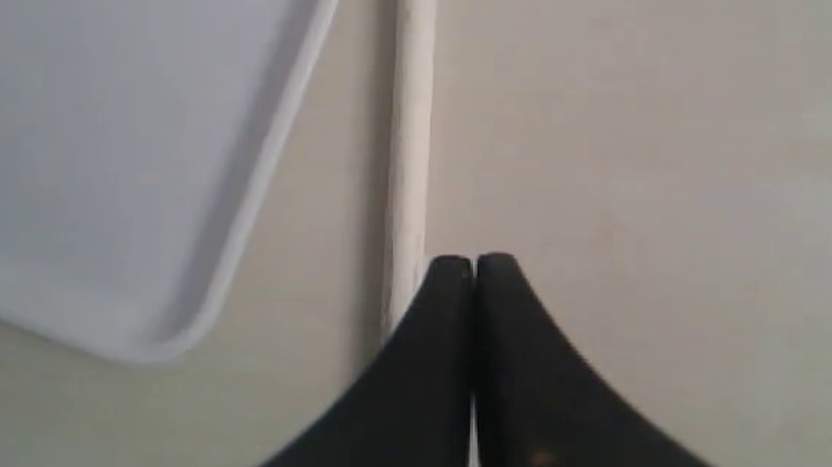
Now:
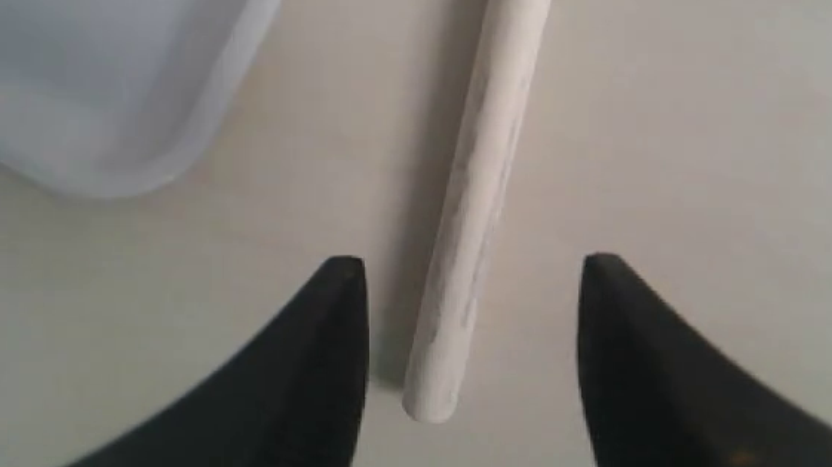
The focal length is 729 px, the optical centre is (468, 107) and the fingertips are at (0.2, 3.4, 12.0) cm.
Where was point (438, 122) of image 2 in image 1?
[369, 275]
